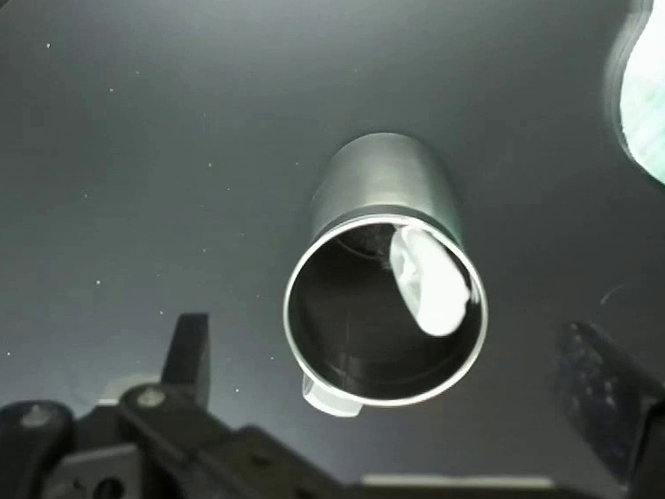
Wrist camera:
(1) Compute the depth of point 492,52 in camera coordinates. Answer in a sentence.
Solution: It's roughly 460 millimetres from the lens.
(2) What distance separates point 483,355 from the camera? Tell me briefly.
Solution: 525 millimetres.
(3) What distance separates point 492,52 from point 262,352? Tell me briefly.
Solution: About 289 millimetres.
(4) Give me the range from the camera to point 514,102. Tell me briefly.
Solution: Maybe 469 millimetres.
